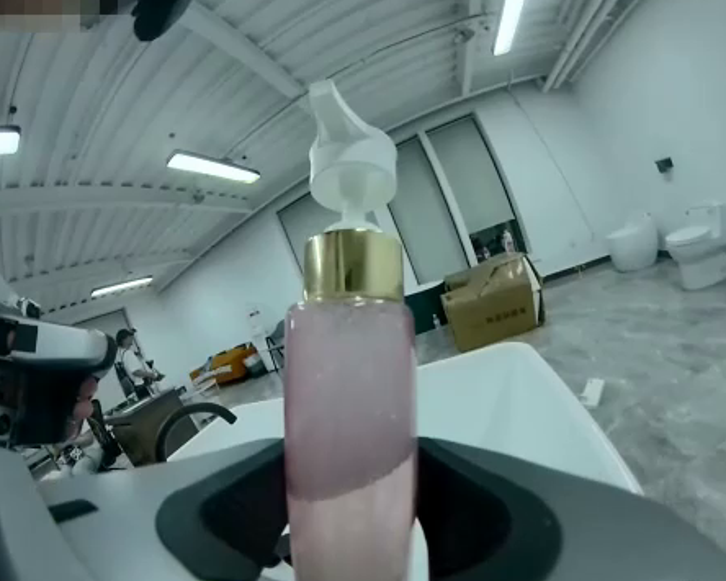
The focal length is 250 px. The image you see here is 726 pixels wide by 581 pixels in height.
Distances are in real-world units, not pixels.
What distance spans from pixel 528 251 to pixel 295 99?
3429mm

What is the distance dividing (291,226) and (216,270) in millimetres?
2032

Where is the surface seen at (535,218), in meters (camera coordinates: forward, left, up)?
(3.084, -2.406, 1.056)

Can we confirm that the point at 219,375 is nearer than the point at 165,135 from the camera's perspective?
No

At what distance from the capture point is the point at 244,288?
4.681 meters

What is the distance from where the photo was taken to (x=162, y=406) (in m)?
1.496

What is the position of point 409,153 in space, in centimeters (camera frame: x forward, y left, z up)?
(360.9, -71.6, 212.3)

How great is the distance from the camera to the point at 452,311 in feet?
7.028

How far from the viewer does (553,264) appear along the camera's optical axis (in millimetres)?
3070

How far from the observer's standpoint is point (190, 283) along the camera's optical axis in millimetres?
5098

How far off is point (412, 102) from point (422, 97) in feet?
0.494

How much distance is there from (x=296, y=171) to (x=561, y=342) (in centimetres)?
406.5

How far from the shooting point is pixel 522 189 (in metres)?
3.092

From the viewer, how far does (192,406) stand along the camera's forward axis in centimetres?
44.4

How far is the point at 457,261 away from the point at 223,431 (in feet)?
11.705

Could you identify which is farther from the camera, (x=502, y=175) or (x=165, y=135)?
(x=502, y=175)

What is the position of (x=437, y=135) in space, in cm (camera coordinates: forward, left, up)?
(343.5, -111.9, 236.5)

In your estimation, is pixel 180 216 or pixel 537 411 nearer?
pixel 537 411

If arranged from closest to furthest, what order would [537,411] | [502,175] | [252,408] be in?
[537,411] < [252,408] < [502,175]

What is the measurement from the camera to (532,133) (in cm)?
290.4

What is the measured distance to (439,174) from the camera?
3.437 m

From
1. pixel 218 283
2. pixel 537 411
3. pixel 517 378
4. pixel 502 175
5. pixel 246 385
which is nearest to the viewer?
pixel 537 411

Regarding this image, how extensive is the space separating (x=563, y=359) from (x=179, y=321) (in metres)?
7.257
